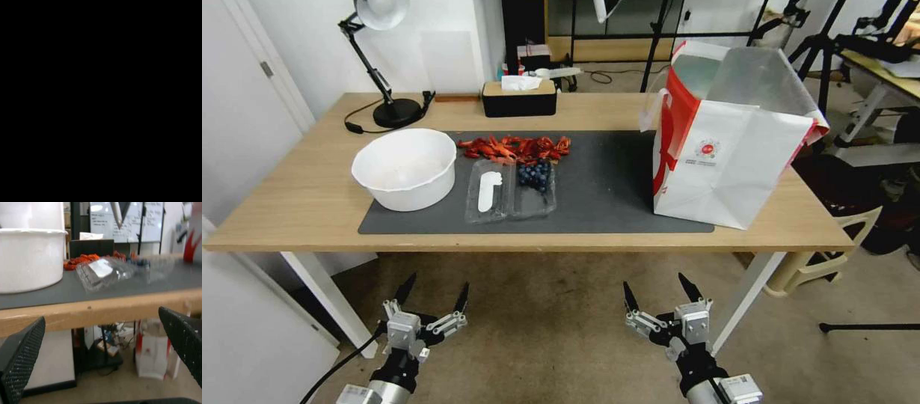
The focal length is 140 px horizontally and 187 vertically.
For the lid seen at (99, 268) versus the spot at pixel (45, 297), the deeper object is the lid seen at (99, 268).
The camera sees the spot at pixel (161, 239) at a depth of 2899 millimetres.
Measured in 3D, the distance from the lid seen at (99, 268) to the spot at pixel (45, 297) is 136 millimetres.
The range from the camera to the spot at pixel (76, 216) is 903 millimetres.
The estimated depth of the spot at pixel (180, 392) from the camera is 1083 millimetres.
